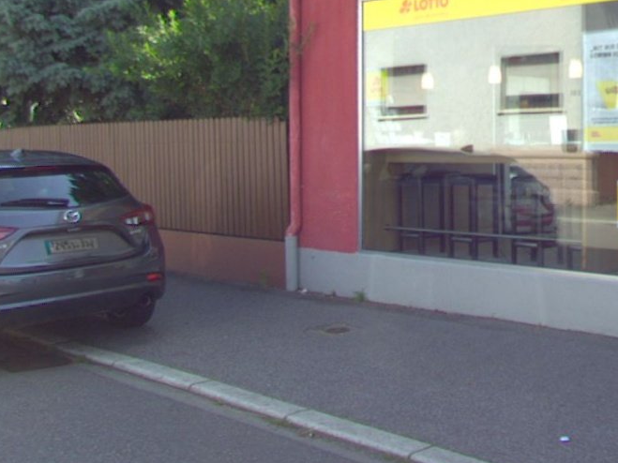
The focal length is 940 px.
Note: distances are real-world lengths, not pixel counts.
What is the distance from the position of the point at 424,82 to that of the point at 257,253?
2.44m

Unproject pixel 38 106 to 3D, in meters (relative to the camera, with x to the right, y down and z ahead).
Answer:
(-3.82, -1.80, 14.32)

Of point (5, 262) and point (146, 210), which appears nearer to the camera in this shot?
point (5, 262)

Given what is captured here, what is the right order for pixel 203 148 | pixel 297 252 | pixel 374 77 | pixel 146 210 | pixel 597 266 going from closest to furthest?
pixel 597 266 → pixel 146 210 → pixel 374 77 → pixel 297 252 → pixel 203 148

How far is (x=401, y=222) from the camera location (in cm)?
875

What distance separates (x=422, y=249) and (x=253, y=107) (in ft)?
7.51

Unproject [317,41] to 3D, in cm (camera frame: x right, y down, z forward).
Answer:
(8, -174, 884)

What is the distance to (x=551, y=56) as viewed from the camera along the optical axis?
384 inches

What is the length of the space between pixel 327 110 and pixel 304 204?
0.94m

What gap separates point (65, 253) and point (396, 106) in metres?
3.00

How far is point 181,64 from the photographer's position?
30.8 feet

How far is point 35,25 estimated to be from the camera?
11.2 m

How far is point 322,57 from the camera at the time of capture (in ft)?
28.7

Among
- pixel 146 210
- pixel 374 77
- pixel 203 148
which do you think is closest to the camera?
pixel 146 210

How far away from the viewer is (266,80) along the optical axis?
9.06 m

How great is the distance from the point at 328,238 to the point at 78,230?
8.36 feet

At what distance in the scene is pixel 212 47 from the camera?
357 inches

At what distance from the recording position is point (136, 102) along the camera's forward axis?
11999 mm

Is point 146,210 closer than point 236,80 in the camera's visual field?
Yes

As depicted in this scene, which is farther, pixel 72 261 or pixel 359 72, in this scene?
pixel 359 72

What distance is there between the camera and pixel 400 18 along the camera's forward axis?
26.1 feet

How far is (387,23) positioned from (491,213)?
9.27ft

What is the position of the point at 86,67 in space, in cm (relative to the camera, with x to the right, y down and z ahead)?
(-260, -192, 1165)
